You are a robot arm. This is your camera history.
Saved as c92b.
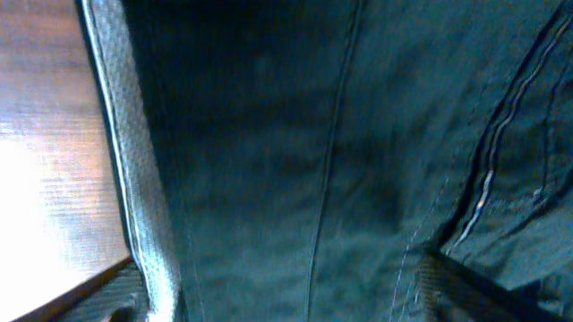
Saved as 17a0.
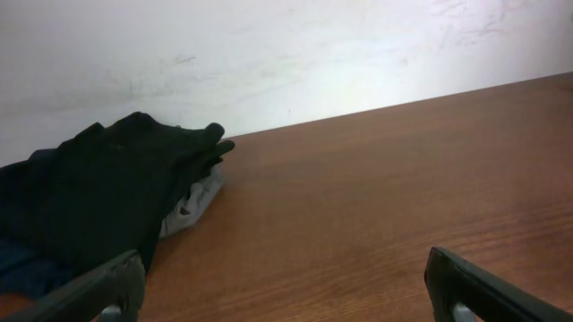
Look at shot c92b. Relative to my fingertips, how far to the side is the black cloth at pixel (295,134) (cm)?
right by 0.3 cm
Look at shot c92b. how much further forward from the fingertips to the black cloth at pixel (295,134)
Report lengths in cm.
0.7 cm
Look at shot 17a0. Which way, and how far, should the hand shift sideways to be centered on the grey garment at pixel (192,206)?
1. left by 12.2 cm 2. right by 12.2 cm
1
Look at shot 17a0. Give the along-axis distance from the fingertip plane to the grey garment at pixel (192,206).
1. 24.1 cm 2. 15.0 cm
1
